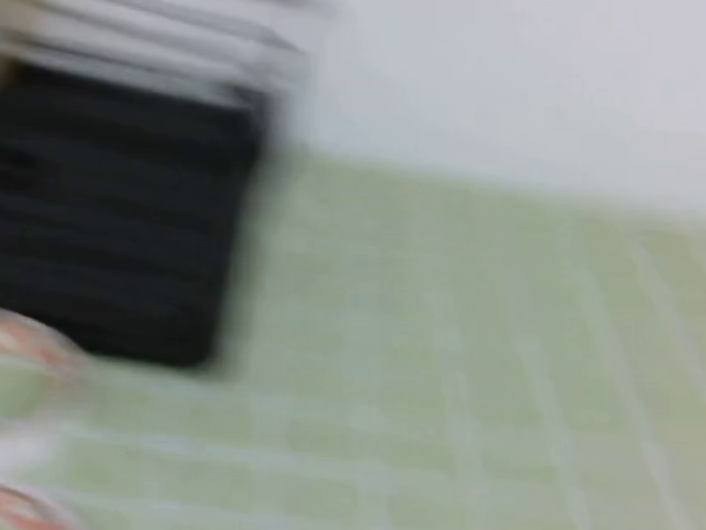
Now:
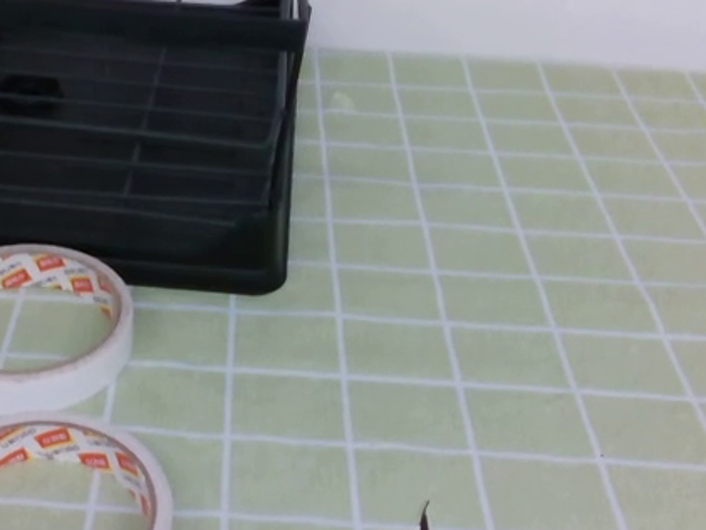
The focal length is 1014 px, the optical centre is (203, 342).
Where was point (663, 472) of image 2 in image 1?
out of view
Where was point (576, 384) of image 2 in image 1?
[475, 486]
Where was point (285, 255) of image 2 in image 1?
[225, 337]
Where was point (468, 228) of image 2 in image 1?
[396, 327]
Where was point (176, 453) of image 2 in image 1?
[103, 522]
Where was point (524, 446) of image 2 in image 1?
out of view
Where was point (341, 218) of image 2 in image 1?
[281, 307]
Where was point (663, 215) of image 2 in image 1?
[575, 331]
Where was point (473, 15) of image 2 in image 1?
[425, 120]
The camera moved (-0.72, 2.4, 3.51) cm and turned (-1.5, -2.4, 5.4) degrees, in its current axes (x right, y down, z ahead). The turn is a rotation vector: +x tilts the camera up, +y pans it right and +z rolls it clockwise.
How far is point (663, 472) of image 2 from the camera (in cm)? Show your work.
Same point in image 1: out of view, so can't triangulate
Depth ≈ 40.4 cm
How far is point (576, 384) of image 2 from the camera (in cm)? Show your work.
Same point in image 1: (475, 486)
Lens distortion: small
Without the rotation = (475, 486) rotated by (1.5, 2.4, -5.4) degrees = (531, 432)
Disparity in y = 432 − 384 = 48 px
Pixels from centre = 432 − 342 = 90 px
Depth = (focal length × move down − pixels from centre × move ahead) ÷ disparity = (1014 × 2.4 − 90 × 3.51) ÷ 48 = (2433.6 − 315.9) ÷ 48 = 2117.7 ÷ 48 = 44.1 cm
